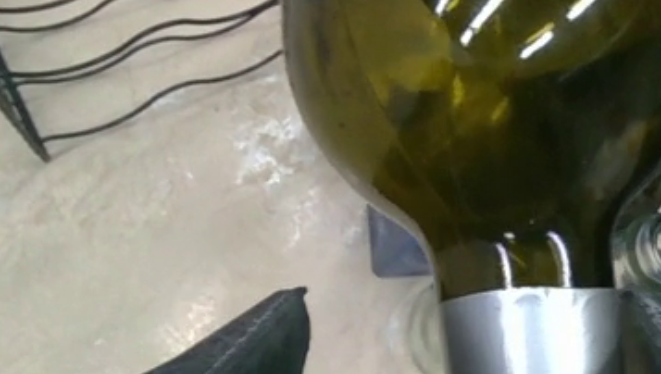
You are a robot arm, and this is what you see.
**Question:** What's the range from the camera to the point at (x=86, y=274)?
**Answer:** 21.6 inches.

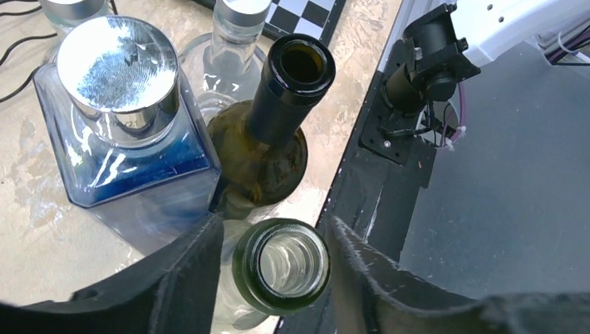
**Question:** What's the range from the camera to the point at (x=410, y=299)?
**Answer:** 2.6 inches.

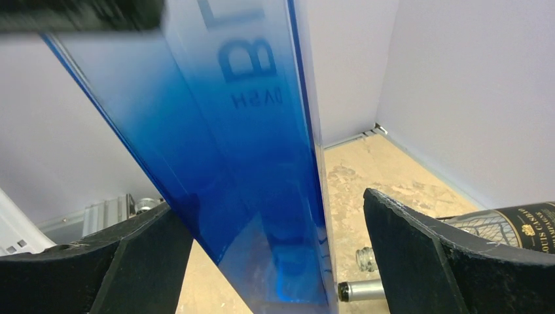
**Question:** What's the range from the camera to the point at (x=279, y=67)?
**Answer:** 2.6 inches.

